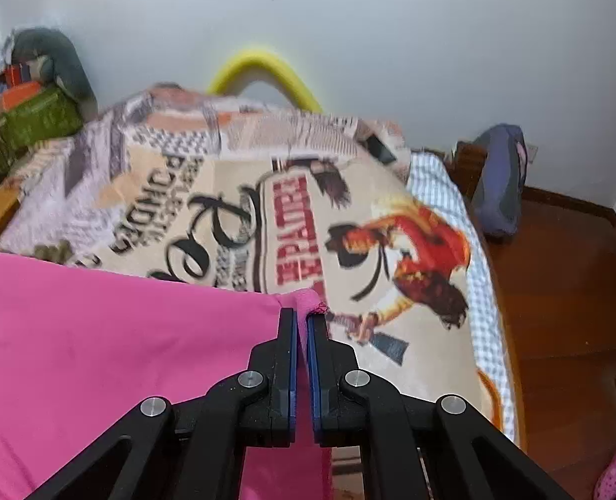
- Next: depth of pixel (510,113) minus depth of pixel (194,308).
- 884 mm
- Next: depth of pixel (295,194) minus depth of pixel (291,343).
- 234 mm
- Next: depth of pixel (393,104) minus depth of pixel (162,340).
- 980 mm
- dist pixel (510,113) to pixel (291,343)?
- 1420 mm
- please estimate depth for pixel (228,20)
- 921 mm
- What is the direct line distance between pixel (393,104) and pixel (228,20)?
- 744 mm
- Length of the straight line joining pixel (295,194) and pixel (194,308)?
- 216 mm
